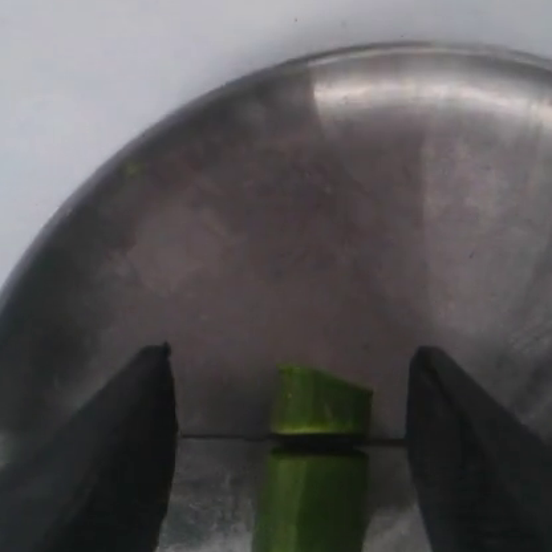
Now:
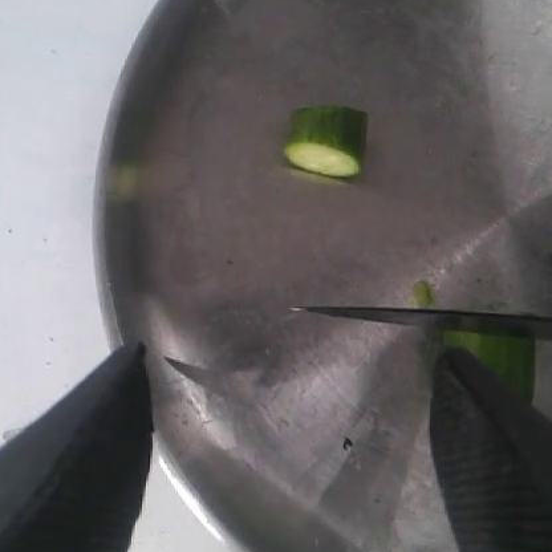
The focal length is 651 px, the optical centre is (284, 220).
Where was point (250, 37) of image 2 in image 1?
[143, 284]
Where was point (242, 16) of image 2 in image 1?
[133, 259]
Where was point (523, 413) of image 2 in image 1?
on the gripper
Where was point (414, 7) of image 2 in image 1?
[330, 235]
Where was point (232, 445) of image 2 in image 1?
out of view
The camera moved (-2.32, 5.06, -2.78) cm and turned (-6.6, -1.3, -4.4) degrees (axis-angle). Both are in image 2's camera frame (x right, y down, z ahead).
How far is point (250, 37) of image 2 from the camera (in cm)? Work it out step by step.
In image 1: (143, 284)
Lens distortion: small
With the camera's turn undone = (143, 284) rotated by (6.6, 1.3, 4.4) degrees = (157, 198)
Disparity in y = 198 − 37 = 161 px
Pixels from centre = 198 − 220 = -22 px
Depth = (focal length × move down − pixels from centre × move ahead) / disparity = (651 × 5.06 − (-22) × (-2.78)) / 161 = (3294.06 − 61.16) / 161 = 3232.9 / 161 = 20.1 cm
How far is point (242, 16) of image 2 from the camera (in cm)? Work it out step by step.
In image 1: (133, 259)
Lens distortion: small
With the camera's turn undone = (133, 259) rotated by (6.6, 1.3, 4.4) degrees = (149, 173)
Disparity in y = 173 − 16 = 157 px
Pixels from centre = 173 − 220 = -47 px
Depth = (focal length × move down − pixels from centre × move ahead) / disparity = (651 × 5.06 − (-47) × (-2.78)) / 157 = (3294.06 − 130.66) / 157 = 3163.4 / 157 = 20.1 cm
